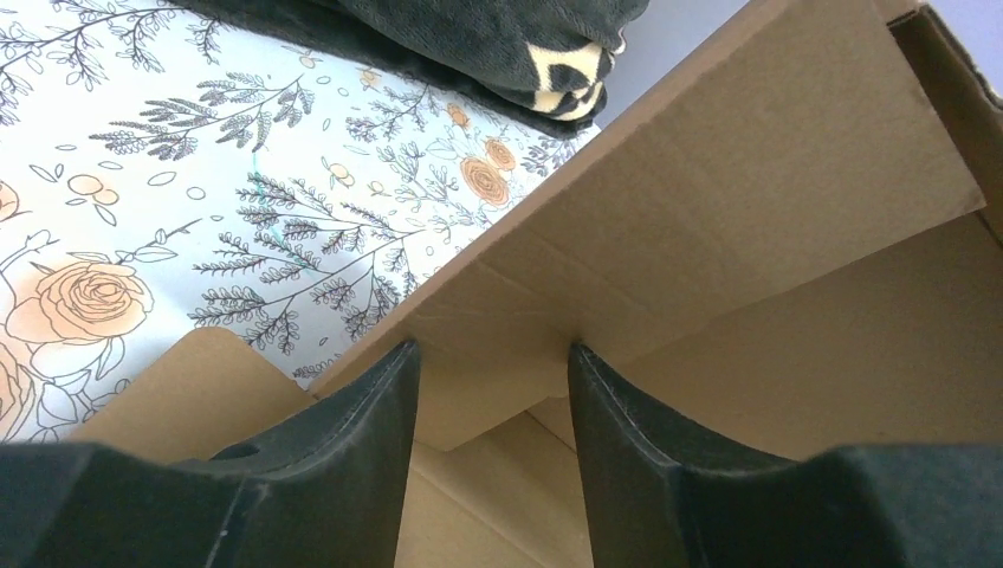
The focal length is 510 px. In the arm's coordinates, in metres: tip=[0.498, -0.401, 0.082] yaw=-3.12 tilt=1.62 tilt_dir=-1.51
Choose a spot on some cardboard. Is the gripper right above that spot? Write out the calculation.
Cardboard: pixel (778, 165)
Going straight down, the gripper lands at: (496, 353)
Error right in the picture ≈ -0.001 m
Error up in the picture ≈ -0.006 m (measured parallel to the ground, though from here the point appears above the landing spot)
Picture right, in the arm's axes = (cos(yaw), sin(yaw)) = (cos(-3.12), sin(-3.12)) = (-1.000, -0.022)
Picture up, in the arm's axes = (-sin(yaw), cos(yaw)) = (0.022, -1.000)
Move = error right * picture right + error up * picture up = -0.001 * (-1.000, -0.022) + (-0.006) * (0.022, -1.000) = (0.001, 0.006) m
New position = tip + move = (0.498, -0.401) + (0.001, 0.006) = (0.499, -0.395) m
Distance to move = sqrt(0.001^2 + 0.006^2) = 0.006 m
Lined up (within 0.02 m)? 0.006 < 0.02, so yes
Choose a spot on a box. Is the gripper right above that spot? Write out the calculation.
Box: pixel (754, 243)
Going straight down, the gripper lands at: (496, 353)
Error right in the picture ≈ 0.014 m
Error up in the picture ≈ -0.005 m (measured parallel to the ground, though from here the point appears above the landing spot)
Picture right, in the arm's axes = (cos(yaw), sin(yaw)) = (cos(-3.12), sin(-3.12)) = (-1.000, -0.022)
Picture up, in the arm's axes = (-sin(yaw), cos(yaw)) = (0.022, -1.000)
Move = error right * picture right + error up * picture up = 0.014 * (-1.000, -0.022) + (-0.005) * (0.022, -1.000) = (-0.014, 0.005) m
New position = tip + move = (0.498, -0.401) + (-0.014, 0.005) = (0.484, -0.396) m
Distance to move = sqrt((-0.014)^2 + 0.005^2) = 0.015 m
Lined up (within 0.02 m)? 0.015 < 0.02, so yes
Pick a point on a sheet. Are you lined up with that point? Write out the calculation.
Sheet: pixel (248, 182)
Going straight down, the gripper lands at: (496, 353)
Error right in the picture ≈ -0.080 m
Error up in the picture ≈ 0.085 m
Picture right, in the arm's axes = (cos(yaw), sin(yaw)) = (cos(-3.12), sin(-3.12)) = (-1.000, -0.022)
Picture up, in the arm's axes = (-sin(yaw), cos(yaw)) = (0.022, -1.000)
Move = error right * picture right + error up * picture up = -0.080 * (-1.000, -0.022) + 0.085 * (0.022, -1.000) = (0.082, -0.083) m
New position = tip + move = (0.498, -0.401) + (0.082, -0.083) = (0.580, -0.484) m
Distance to move = sqrt(0.082^2 + (-0.083)^2) = 0.117 m
Lined up (within 0.02 m)? 0.117 >= 0.02, so no
